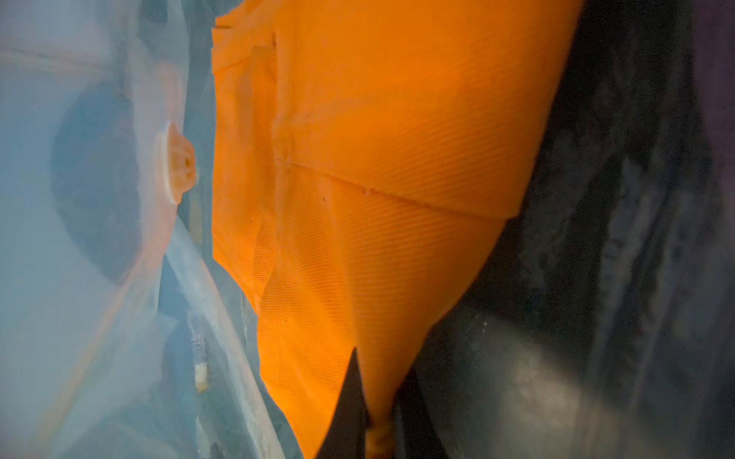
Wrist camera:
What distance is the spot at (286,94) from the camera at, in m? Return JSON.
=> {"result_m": 0.125}
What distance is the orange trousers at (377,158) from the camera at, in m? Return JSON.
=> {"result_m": 0.078}
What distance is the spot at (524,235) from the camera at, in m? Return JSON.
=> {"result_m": 0.088}
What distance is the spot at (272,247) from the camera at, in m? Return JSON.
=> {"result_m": 0.166}
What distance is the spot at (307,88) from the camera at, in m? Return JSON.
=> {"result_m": 0.108}
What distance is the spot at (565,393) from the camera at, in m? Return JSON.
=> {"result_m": 0.085}
